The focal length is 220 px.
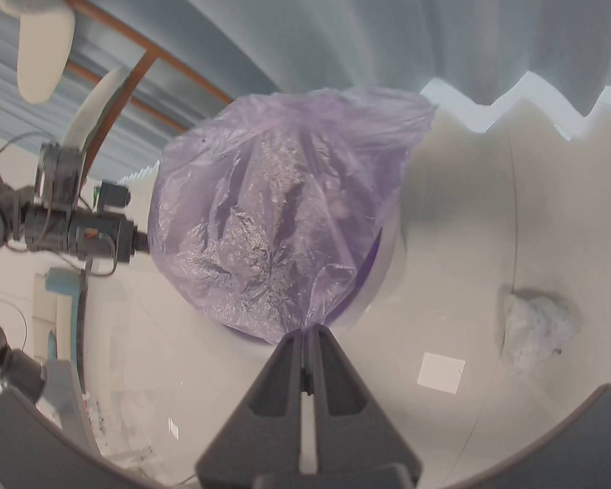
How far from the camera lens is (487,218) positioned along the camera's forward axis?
275 millimetres

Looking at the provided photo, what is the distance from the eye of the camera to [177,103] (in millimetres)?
538

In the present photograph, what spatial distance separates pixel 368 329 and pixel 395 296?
0.231 feet

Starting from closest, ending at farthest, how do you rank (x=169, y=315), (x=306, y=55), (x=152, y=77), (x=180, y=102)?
(x=306, y=55), (x=152, y=77), (x=180, y=102), (x=169, y=315)

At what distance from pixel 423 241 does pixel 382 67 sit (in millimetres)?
290

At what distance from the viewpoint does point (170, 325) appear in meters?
0.683

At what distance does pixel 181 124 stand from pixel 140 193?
77.5 centimetres

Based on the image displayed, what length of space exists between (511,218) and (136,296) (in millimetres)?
1348

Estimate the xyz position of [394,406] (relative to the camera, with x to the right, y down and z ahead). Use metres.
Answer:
(0.137, 0.258, 0.284)

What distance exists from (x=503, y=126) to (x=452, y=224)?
21.8 centimetres

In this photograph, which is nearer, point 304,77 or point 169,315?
point 304,77

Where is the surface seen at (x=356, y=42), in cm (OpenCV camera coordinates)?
(7.2, -28.4, 22.3)

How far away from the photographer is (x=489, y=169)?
0.279 meters

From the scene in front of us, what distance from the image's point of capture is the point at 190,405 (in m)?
0.556

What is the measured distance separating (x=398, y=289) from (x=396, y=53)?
381 millimetres

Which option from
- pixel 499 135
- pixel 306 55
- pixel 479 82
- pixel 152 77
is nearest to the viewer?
pixel 479 82

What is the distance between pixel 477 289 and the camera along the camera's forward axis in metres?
0.268

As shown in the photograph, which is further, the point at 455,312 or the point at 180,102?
the point at 180,102

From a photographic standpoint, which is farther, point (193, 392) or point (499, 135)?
point (193, 392)

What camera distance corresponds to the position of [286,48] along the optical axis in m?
0.302

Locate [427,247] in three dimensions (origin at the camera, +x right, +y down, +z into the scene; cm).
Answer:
(20.0, 0.9, 32.4)

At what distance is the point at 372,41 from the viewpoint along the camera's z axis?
214 mm

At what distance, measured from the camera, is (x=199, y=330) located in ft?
1.902
